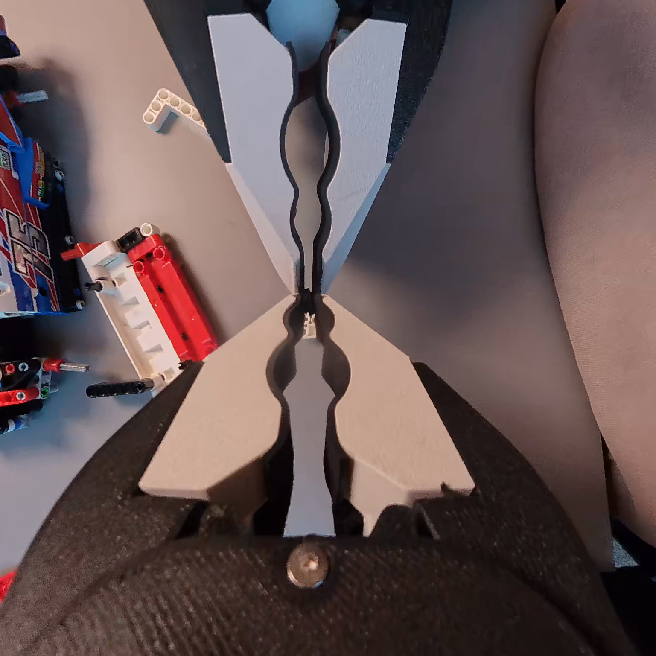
<question>Quick check: how far is the spot at pixel x=457, y=528 from the spot at pixel x=481, y=445 in millimetres? Digits only.</question>
<answer>20</answer>
<question>Need depth of the spot at pixel x=581, y=269 from the camera. (in millimetres) Digits only.</question>
<answer>199</answer>
<question>Need the farther of the spot at pixel x=521, y=302 and the spot at pixel x=457, y=528 from the camera.</question>
<answer>spot at pixel x=521, y=302</answer>
<question>How far is the spot at pixel x=129, y=355 from where the picture was taken in millimetres? Digits only.</question>
<answer>196</answer>
<question>Between the spot at pixel x=481, y=445 and the spot at pixel x=56, y=187, what's closest to the camera?</question>
<answer>spot at pixel x=481, y=445</answer>
<question>Determine whether the spot at pixel x=10, y=260 is positioned at a distance of less than 100 mm from the camera. Reply YES or NO.</question>
<answer>NO</answer>
